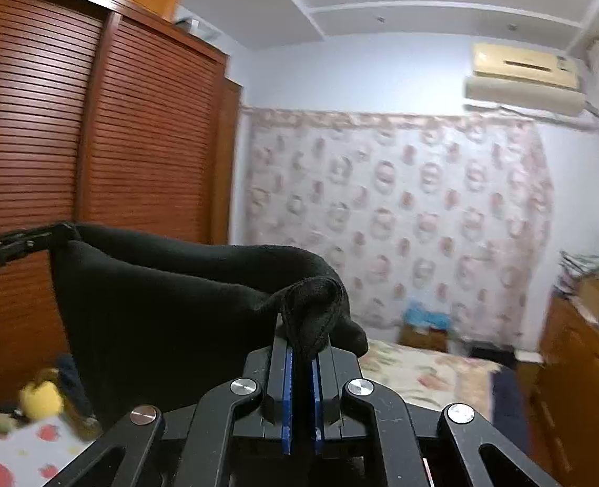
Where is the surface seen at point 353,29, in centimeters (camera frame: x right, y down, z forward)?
(40.1, -158.3, 203.8)

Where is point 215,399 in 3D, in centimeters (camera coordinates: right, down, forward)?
(-2.1, 3.9, 7.3)

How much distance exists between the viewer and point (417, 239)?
2.09m

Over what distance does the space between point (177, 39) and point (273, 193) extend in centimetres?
141.2

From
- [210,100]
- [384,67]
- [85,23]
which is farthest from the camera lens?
[384,67]

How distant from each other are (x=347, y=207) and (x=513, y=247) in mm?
1171

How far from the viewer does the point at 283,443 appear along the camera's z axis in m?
0.07

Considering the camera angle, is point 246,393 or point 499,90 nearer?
point 246,393

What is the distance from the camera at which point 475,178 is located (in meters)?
1.88

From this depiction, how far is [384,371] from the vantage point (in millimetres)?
1326

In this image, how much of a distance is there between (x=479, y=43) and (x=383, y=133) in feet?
3.26

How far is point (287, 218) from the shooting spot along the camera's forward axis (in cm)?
243.9

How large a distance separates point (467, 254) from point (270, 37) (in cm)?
223.9

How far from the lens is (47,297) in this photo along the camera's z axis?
83.7 centimetres

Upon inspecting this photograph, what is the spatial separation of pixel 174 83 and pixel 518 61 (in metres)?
2.06

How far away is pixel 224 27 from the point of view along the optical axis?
2.19m

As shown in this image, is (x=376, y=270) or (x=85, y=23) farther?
(x=376, y=270)

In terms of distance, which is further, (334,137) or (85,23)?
(334,137)

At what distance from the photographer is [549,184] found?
5.463ft

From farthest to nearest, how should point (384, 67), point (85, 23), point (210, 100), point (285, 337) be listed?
point (384, 67) → point (210, 100) → point (85, 23) → point (285, 337)

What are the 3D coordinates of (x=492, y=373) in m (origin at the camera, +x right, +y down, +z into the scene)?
(0.904, 0.613, 1.260)

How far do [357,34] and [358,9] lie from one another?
0.33m

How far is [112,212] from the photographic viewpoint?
42.39 inches
